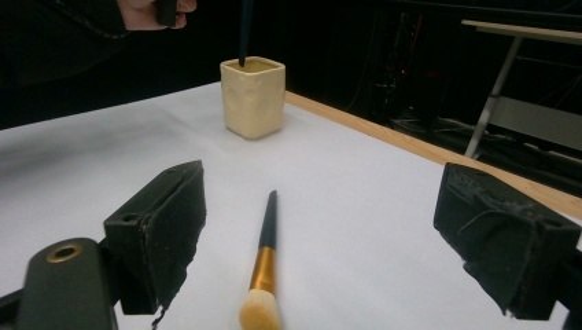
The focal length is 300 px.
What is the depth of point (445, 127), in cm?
197.7
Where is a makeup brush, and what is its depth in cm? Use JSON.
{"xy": [260, 311], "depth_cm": 21.9}
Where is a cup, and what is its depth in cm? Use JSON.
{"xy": [253, 83], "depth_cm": 42.5}
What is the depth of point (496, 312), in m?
0.248
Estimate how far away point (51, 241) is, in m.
0.291
